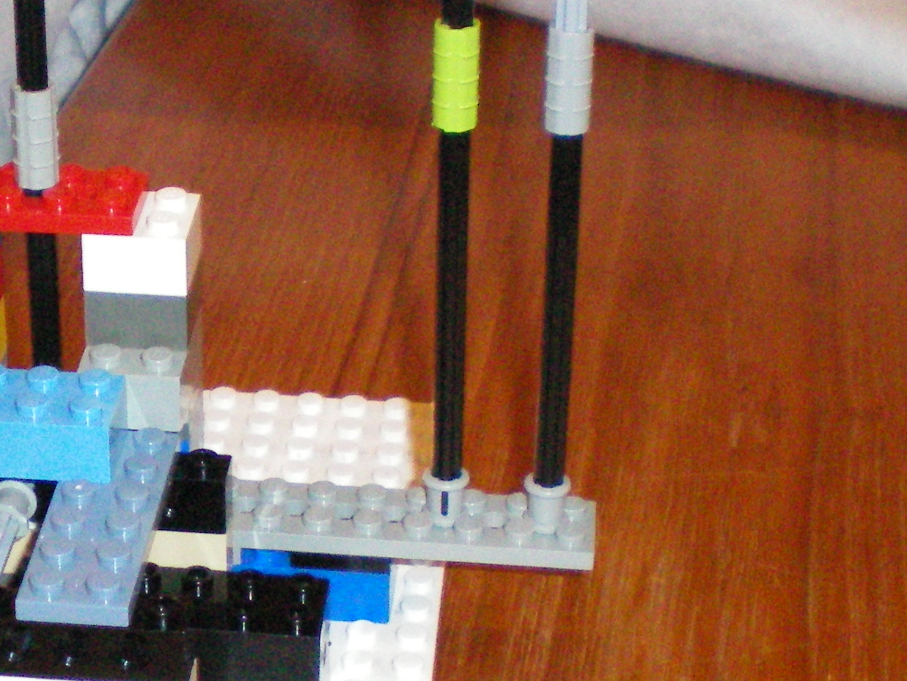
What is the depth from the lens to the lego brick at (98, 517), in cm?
38.3
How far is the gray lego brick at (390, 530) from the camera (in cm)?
42.0
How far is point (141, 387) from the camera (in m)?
0.40
